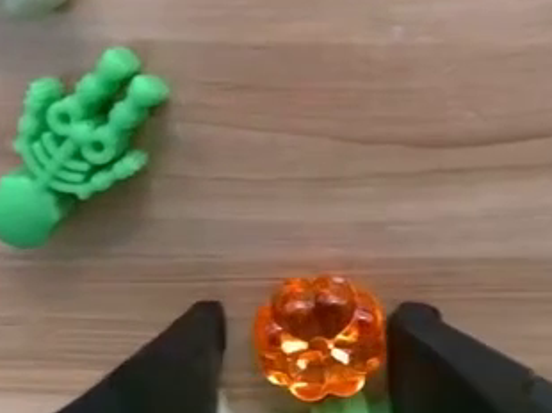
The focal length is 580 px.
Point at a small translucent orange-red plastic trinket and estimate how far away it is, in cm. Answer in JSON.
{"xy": [321, 340], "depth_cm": 9.7}
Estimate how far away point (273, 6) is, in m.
0.084
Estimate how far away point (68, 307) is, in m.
0.105
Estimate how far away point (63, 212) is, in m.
0.090
